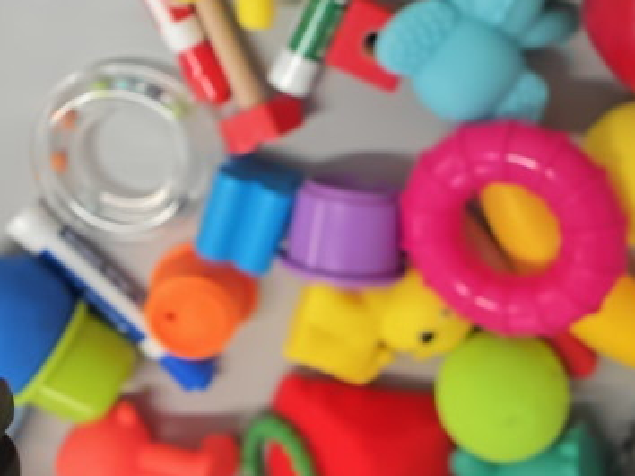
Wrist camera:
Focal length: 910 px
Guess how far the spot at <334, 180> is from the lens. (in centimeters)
40.7 centimeters.
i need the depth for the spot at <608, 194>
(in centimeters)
34.1 centimeters.
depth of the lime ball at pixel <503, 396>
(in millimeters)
400 millimeters.
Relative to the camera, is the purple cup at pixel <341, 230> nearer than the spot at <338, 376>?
Yes.
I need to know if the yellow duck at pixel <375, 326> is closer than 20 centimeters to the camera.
No.
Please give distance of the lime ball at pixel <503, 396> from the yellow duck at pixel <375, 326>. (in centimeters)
6.4 centimeters.
